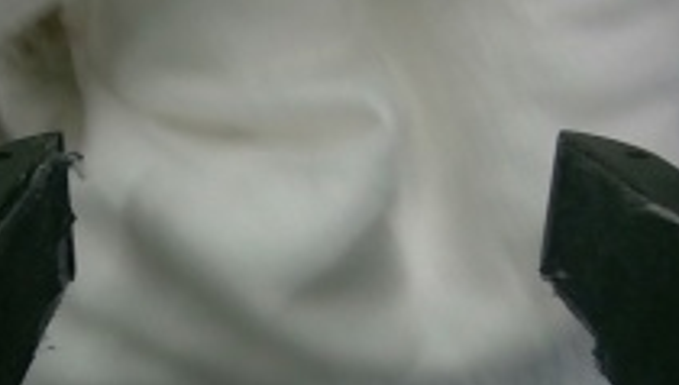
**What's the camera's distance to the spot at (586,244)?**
~9.8 cm

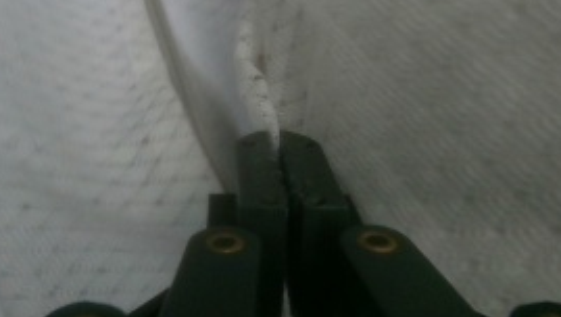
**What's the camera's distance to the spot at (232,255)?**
~6.8 cm

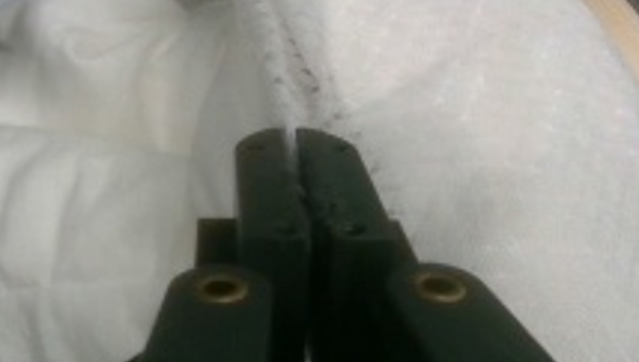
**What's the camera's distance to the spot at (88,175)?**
~18.1 cm

